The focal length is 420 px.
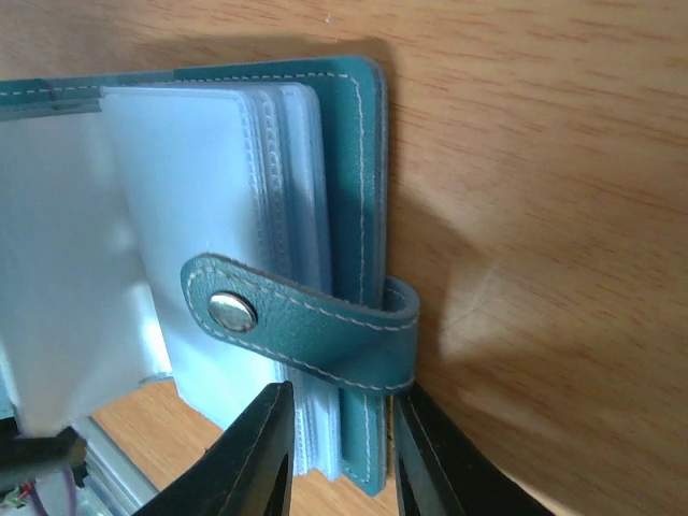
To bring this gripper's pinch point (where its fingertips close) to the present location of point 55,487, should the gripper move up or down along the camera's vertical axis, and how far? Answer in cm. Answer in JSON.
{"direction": "down", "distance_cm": 16.3}

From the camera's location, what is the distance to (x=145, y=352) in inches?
5.14

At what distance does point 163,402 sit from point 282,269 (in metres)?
0.145

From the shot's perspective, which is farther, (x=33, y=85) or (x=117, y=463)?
(x=117, y=463)

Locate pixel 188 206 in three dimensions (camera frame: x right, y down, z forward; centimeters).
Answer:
(-3.3, -1.0, 9.2)

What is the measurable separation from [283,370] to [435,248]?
4.3 centimetres

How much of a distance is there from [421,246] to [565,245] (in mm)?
25

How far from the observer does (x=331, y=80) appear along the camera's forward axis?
0.240 feet

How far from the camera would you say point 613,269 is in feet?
0.203

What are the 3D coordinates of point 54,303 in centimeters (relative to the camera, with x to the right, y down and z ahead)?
(-7.3, 1.2, 10.7)

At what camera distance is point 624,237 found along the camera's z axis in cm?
6.0

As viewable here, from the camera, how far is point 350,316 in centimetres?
7.2

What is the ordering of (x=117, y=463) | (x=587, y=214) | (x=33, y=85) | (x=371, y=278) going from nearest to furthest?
(x=587, y=214)
(x=371, y=278)
(x=33, y=85)
(x=117, y=463)

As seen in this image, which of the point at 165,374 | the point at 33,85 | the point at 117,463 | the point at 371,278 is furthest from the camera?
the point at 117,463

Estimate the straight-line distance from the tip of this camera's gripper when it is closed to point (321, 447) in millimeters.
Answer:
18

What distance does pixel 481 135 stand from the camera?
0.219 ft

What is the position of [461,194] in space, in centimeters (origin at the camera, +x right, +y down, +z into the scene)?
(2.1, -1.0, 7.2)

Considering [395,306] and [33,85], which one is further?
[33,85]

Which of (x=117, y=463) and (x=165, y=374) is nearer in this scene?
(x=165, y=374)

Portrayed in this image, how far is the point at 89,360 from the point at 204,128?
0.080 meters

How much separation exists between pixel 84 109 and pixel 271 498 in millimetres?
101

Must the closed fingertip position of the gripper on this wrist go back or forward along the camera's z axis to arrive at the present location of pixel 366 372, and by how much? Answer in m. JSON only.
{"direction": "back", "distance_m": 0.017}

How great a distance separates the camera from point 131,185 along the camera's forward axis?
0.107 meters

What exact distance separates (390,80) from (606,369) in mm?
60

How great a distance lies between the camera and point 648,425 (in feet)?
0.218

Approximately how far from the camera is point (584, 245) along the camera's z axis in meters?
0.063

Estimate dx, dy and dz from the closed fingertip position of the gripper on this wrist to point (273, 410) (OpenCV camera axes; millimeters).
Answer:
(-13, -6, -19)
